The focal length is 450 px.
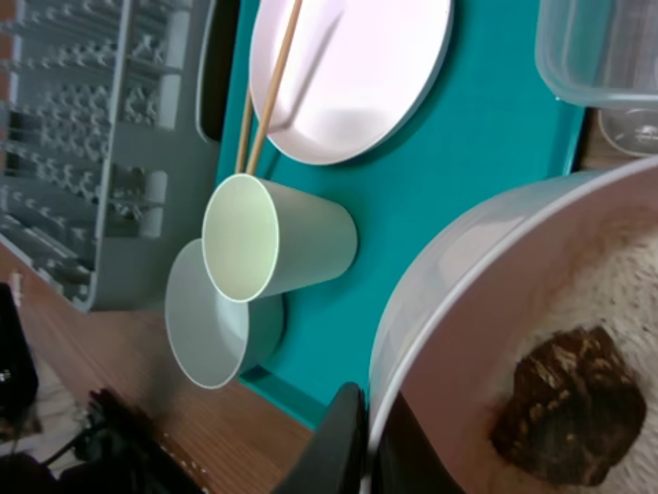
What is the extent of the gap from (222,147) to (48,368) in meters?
0.567

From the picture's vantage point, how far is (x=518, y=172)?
0.240m

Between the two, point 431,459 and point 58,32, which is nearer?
point 431,459

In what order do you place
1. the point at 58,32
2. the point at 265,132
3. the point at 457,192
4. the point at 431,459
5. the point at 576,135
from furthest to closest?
the point at 58,32
the point at 265,132
the point at 457,192
the point at 576,135
the point at 431,459

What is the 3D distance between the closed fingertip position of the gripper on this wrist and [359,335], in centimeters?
22.3

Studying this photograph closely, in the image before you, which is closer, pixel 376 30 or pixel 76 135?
pixel 376 30

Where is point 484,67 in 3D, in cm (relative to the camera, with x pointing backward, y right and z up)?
(-25.4, 9.2, 10.6)

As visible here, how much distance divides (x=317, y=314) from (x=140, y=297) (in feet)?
0.575

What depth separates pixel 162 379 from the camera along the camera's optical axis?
0.507 m

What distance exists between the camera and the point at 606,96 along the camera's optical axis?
12.4 cm

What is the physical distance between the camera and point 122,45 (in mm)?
358

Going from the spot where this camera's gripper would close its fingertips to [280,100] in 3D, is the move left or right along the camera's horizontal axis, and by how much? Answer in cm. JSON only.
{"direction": "left", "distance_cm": 4.7}

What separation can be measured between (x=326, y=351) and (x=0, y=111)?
2.202ft

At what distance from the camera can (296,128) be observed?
35.5cm

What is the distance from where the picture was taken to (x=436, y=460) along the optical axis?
0.062m

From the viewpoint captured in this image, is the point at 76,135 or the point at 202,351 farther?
the point at 76,135

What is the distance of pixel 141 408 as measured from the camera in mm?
537

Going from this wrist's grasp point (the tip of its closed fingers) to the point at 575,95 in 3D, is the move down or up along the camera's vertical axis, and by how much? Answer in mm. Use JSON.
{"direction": "up", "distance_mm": 81}

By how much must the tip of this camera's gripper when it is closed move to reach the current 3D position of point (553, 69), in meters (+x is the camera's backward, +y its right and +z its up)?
(-0.039, 0.063, 0.091)

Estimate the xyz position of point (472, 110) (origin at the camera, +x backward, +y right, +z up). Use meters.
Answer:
(-0.259, 0.086, 0.082)

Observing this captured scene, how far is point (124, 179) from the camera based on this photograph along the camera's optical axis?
385 millimetres

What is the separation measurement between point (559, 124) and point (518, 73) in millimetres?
39

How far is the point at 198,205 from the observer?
42.7cm

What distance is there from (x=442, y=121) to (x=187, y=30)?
0.243 m

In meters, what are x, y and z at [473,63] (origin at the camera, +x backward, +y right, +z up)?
(-0.259, 0.087, 0.110)

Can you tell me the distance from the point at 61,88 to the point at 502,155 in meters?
0.641

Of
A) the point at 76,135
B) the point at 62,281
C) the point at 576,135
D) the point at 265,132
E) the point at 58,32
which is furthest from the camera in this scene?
the point at 76,135
